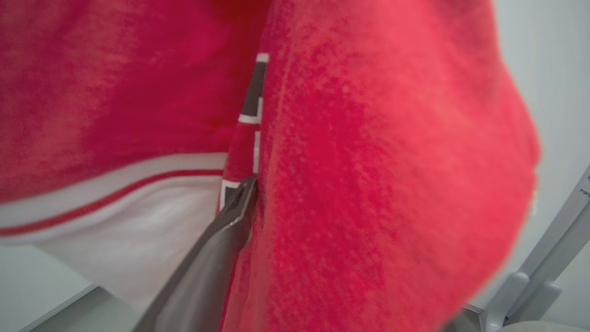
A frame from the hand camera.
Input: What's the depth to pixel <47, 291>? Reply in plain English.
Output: Depth: 41.5cm.
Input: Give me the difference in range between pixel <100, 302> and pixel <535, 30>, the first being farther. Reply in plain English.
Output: Roughly 18.2cm farther from the camera.
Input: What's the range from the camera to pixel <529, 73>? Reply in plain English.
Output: Roughly 38.3cm.
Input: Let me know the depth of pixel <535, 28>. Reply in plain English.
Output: Depth: 36.1cm.
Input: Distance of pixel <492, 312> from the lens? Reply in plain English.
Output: Depth: 51.7cm.
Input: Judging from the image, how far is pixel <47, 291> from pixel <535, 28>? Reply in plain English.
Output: Roughly 103.2cm.
